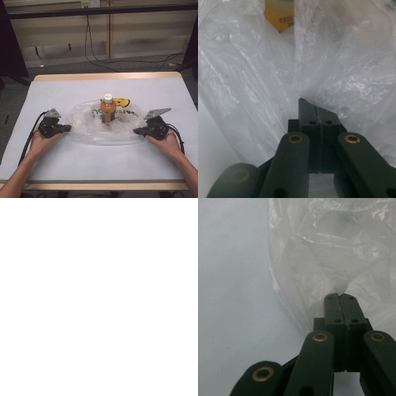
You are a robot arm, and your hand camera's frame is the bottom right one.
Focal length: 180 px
**What is the depth value of pixel [375, 239]? Measure in cm. Tell me briefly.**
16.4 cm or so.

**In terms of distance to the camera, which is greater: pixel [324, 325] or pixel [391, 238]? Tell me briefly.**
Pixel [391, 238].

**Distance of pixel [362, 366] from camera < 4 cm?**
No

